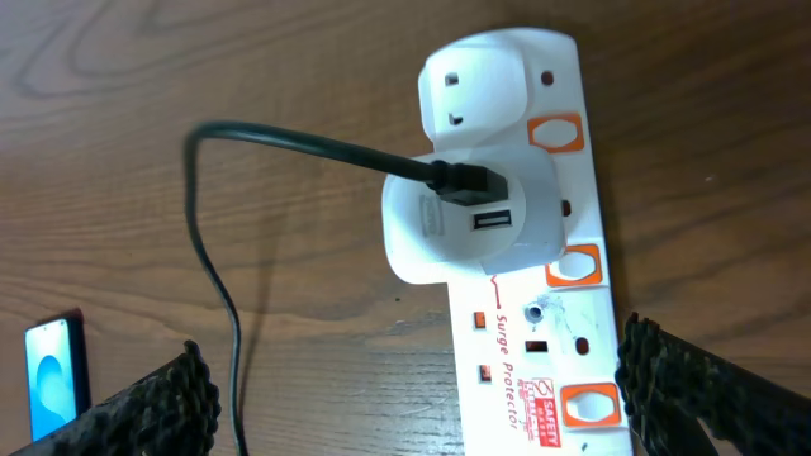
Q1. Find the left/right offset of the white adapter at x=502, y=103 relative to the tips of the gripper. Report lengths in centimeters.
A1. Right: 4.1 cm

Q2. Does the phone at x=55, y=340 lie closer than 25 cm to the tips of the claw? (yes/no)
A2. No

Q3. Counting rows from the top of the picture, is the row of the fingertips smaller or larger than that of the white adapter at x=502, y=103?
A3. Larger

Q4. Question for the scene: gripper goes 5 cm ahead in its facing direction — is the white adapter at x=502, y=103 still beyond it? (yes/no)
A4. Yes

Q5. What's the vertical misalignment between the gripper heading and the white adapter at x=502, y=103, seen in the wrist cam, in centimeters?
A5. Up: 4.7 cm

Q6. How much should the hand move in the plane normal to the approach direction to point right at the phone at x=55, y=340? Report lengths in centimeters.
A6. Left: 29.1 cm; down: 15.7 cm

